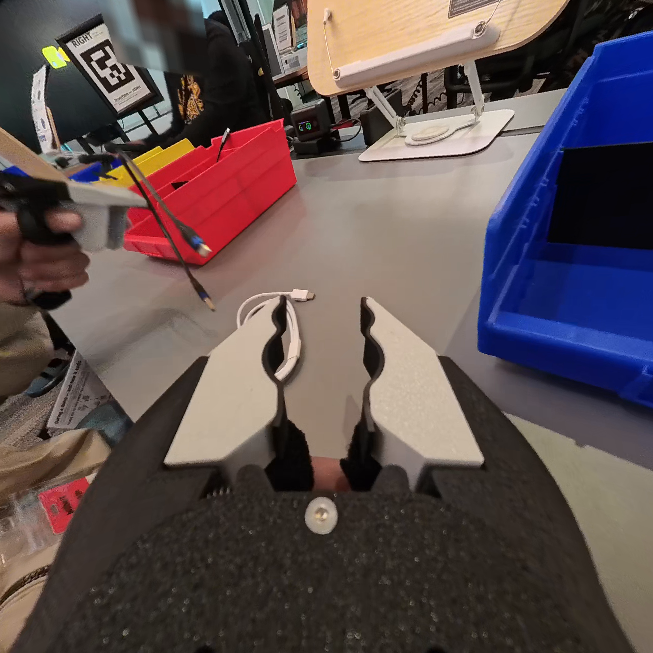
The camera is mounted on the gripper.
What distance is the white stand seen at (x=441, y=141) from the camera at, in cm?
~45.5 centimetres
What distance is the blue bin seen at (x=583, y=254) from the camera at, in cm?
~21.8 centimetres
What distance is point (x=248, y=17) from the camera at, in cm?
~83.9 centimetres
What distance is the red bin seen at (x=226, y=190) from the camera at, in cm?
~41.7 centimetres
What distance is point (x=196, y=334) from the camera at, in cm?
~31.0 centimetres
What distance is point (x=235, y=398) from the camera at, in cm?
~7.8 centimetres
